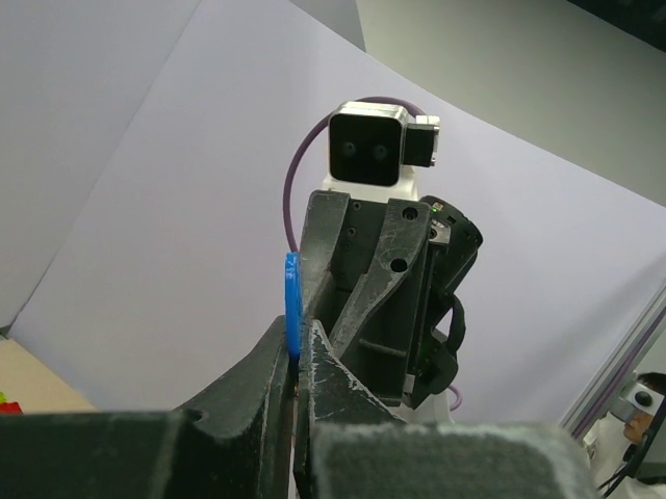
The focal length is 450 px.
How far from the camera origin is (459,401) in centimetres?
78.7

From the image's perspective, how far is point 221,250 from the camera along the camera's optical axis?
2.958ft

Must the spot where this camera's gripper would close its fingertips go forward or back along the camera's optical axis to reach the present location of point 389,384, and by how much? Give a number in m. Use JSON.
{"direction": "forward", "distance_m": 0.062}

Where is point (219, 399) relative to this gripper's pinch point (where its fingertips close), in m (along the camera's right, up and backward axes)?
(-0.009, -0.002, 0.066)

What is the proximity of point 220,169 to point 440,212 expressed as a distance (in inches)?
26.84

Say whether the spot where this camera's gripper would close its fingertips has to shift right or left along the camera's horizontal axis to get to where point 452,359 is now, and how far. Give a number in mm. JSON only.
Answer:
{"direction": "right", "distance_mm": 105}

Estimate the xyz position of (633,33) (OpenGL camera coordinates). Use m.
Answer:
(1.822, 1.310, -2.742)

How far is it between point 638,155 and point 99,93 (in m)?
2.835

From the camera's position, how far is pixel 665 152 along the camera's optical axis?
2583mm

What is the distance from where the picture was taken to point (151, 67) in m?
0.893

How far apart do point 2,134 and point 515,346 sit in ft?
3.030

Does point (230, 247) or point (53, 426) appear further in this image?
point (230, 247)

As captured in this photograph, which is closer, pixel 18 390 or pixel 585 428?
pixel 585 428

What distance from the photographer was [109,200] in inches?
37.28

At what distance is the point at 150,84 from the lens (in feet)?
3.010

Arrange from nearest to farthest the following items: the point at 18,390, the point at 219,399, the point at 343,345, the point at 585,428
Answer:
1. the point at 219,399
2. the point at 343,345
3. the point at 585,428
4. the point at 18,390

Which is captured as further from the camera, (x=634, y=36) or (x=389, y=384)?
(x=634, y=36)

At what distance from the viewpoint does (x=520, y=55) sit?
2.710 m

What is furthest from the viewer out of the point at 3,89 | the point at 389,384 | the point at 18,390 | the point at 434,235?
the point at 18,390

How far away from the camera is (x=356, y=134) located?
25.1 centimetres

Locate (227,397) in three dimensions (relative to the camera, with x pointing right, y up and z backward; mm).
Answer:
(-20, -28, -82)

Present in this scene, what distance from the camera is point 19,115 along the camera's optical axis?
27.53 inches

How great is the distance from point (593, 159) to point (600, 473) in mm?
1827

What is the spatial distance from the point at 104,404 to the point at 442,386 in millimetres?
845

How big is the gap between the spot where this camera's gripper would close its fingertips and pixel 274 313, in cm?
74.5

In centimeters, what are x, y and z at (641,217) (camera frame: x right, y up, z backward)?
(52.1, 5.3, -76.2)

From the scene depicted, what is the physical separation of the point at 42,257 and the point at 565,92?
2807 mm
